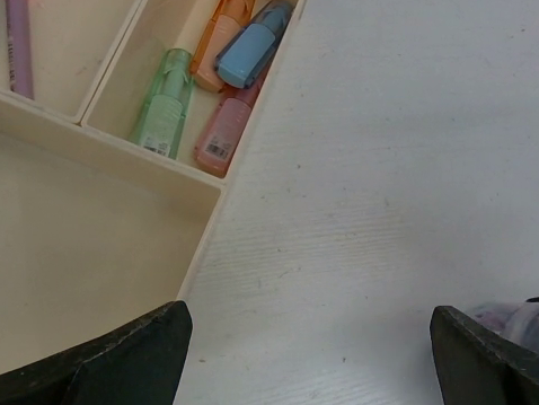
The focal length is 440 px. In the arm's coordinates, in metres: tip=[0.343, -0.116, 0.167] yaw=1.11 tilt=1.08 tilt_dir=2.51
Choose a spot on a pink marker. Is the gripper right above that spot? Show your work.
Pink marker: pixel (215, 147)
Spot straight below the gripper: (250, 328)
Offset right in the picture: about -0.027 m
Offset up in the picture: about 0.111 m
Picture right, in the arm's axes = (cos(yaw), sin(yaw)) = (cos(1.11), sin(1.11)) = (0.445, 0.896)
Picture up, in the arm's axes = (-sin(yaw), cos(yaw)) = (-0.896, 0.445)
Move = offset right * picture right + offset up * picture up = -0.027 * (0.445, 0.896) + 0.111 * (-0.896, 0.445) = (-0.111, 0.025) m
Target = tip + move = (0.343, -0.116) + (-0.111, 0.025) = (0.232, -0.091) m
Length of the move = sqrt((-0.111)^2 + 0.025^2) = 0.114 m
Lined up (within 0.02 m)? 0.114 >= 0.02, so no
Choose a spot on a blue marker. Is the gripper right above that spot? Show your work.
Blue marker: pixel (240, 62)
Spot straight below the gripper: (250, 328)
Offset right in the picture: about -0.015 m
Offset up in the picture: about 0.163 m
Picture right, in the arm's axes = (cos(yaw), sin(yaw)) = (cos(1.11), sin(1.11)) = (0.445, 0.896)
Picture up, in the arm's axes = (-sin(yaw), cos(yaw)) = (-0.896, 0.445)
Move = offset right * picture right + offset up * picture up = -0.015 * (0.445, 0.896) + 0.163 * (-0.896, 0.445) = (-0.153, 0.059) m
Target = tip + move = (0.343, -0.116) + (-0.153, 0.059) = (0.190, -0.057) m
Length of the move = sqrt((-0.153)^2 + 0.059^2) = 0.164 m
Lined up (within 0.02 m)? 0.164 >= 0.02, so no
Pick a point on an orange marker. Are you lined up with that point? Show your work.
Orange marker: pixel (233, 12)
Spot straight below the gripper: (250, 328)
Offset right in the picture: about -0.020 m
Offset up in the picture: about 0.207 m
Picture right, in the arm's axes = (cos(yaw), sin(yaw)) = (cos(1.11), sin(1.11)) = (0.445, 0.896)
Picture up, in the arm's axes = (-sin(yaw), cos(yaw)) = (-0.896, 0.445)
Move = offset right * picture right + offset up * picture up = -0.020 * (0.445, 0.896) + 0.207 * (-0.896, 0.445) = (-0.194, 0.074) m
Target = tip + move = (0.343, -0.116) + (-0.194, 0.074) = (0.149, -0.042) m
Length of the move = sqrt((-0.194)^2 + 0.074^2) = 0.208 m
Lined up (within 0.02 m)? 0.208 >= 0.02, so no
